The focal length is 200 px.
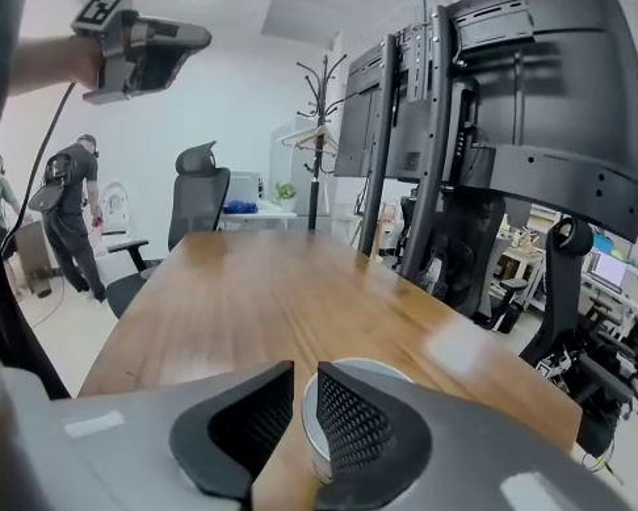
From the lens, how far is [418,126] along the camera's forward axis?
503 millimetres

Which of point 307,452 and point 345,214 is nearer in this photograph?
point 307,452

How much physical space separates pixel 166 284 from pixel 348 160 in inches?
34.52

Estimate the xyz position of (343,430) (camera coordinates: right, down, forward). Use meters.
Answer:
(0.013, 0.084, 0.074)

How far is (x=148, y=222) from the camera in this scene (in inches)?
64.87

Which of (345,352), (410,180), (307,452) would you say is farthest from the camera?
(410,180)

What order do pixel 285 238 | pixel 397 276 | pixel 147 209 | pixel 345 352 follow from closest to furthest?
pixel 345 352
pixel 397 276
pixel 285 238
pixel 147 209

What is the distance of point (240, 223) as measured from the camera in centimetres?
116.5

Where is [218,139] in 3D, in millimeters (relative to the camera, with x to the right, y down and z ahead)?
(-990, -1180, 1711)

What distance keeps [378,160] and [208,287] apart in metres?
0.564

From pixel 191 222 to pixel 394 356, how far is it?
1064 millimetres

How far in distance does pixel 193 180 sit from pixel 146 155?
1.323 m

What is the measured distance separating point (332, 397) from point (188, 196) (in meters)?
1.166

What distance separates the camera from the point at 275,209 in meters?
1.316

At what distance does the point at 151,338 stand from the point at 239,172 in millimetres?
1178

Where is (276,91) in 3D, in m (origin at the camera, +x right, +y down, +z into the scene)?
(-0.432, -1.769, 1.772)

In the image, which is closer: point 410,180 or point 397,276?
point 397,276

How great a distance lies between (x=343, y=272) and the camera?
47.9 cm

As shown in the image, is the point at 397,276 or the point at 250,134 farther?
the point at 250,134

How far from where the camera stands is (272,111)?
182.3 centimetres

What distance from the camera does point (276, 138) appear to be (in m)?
1.752

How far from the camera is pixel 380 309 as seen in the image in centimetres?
33.5

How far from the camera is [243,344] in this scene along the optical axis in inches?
8.74
